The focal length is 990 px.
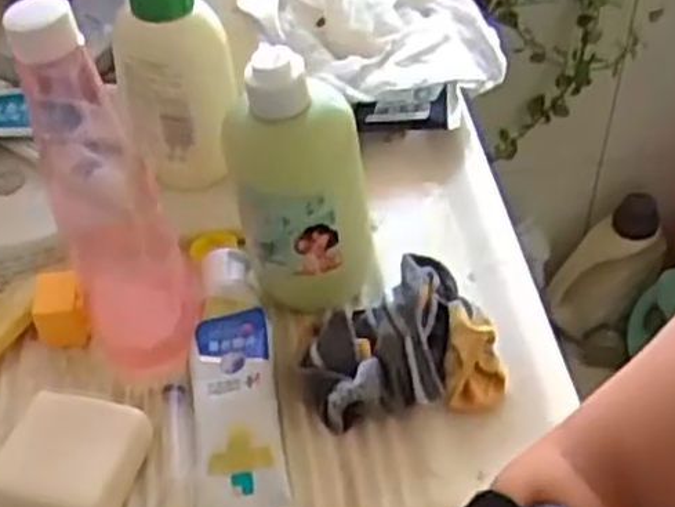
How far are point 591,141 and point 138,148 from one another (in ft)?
3.58

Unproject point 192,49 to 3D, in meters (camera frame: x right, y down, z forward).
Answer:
(-0.082, -0.115, 0.558)

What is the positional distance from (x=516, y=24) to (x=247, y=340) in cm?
95.6

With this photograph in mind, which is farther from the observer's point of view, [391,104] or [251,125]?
[391,104]

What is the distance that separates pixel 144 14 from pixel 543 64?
3.168 ft

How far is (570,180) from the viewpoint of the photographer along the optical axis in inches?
63.70

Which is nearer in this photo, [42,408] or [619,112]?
[42,408]

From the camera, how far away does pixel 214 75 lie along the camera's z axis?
573 millimetres

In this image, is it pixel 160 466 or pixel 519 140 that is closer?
pixel 160 466

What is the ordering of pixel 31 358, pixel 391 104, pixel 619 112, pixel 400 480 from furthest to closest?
pixel 619 112 > pixel 391 104 > pixel 31 358 > pixel 400 480

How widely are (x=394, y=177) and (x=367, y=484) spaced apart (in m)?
0.23

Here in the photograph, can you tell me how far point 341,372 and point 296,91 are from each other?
143 millimetres

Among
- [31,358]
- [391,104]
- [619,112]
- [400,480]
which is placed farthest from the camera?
[619,112]

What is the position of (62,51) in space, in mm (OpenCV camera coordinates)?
(-122, -89, 433)

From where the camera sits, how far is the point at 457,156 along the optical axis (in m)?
0.64

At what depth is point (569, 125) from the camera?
1533 mm

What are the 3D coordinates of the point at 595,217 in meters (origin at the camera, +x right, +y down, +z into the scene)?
(0.433, -0.059, 1.702)

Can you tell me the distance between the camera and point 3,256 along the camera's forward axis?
59.9 cm

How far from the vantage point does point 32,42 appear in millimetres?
421

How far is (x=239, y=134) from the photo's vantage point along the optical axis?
493 millimetres

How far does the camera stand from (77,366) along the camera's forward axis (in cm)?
55.4

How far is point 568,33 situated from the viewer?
1419mm

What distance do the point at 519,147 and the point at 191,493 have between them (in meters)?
1.17
